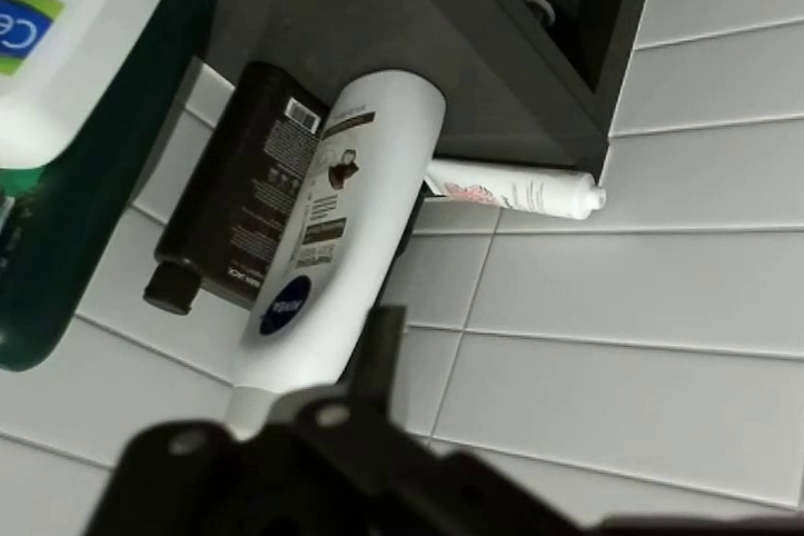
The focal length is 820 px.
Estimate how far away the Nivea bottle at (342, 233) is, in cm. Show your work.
Real size ≈ 19.6 cm
Endpoints: (275, 401), (407, 72)
Size in pixels = √((407 − 275)² + (401 − 72)²) = 354 px
Distance from the camera = focal length × real size ÷ size in pixels = 820 × 19.6 ÷ 354 = 45.4 cm
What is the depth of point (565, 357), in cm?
51.0
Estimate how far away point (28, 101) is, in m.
0.350
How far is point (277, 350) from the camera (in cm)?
41.8
